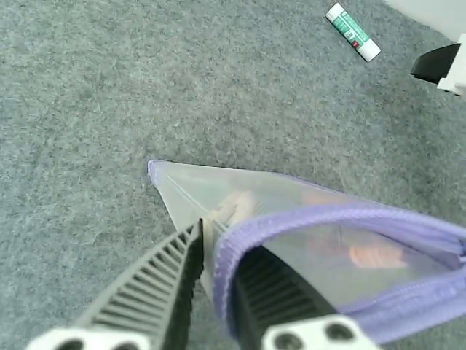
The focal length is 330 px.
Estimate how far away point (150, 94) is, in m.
0.271
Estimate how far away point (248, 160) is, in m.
0.293
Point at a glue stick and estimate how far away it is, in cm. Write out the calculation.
Pixel: (353, 32)
Opposite edges: (346, 39), (359, 26)
Size in the image = sqrt((359 - 346)**2 + (39 - 26)**2) = 18 px
Real size ~ 1.9 cm
Distance from the camera = focal length * real size / size in the image = 330 * 1.9 / 18 = 34.8 cm
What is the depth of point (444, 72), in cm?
25.5
